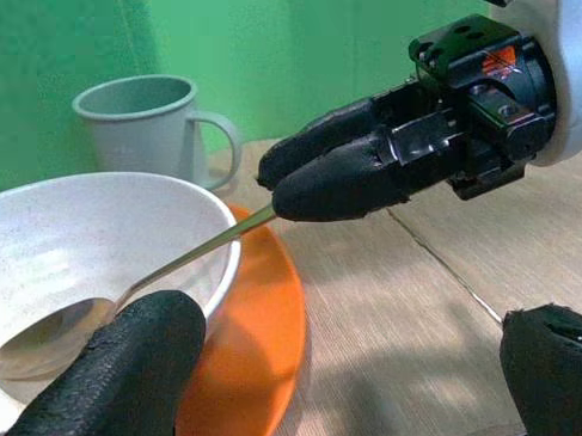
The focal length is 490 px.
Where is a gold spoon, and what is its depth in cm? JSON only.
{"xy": [46, 349], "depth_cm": 22.5}
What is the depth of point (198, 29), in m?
0.378
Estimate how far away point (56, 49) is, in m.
0.353
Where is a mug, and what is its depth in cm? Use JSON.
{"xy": [141, 117], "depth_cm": 29.8}
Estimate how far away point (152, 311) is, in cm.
8.5
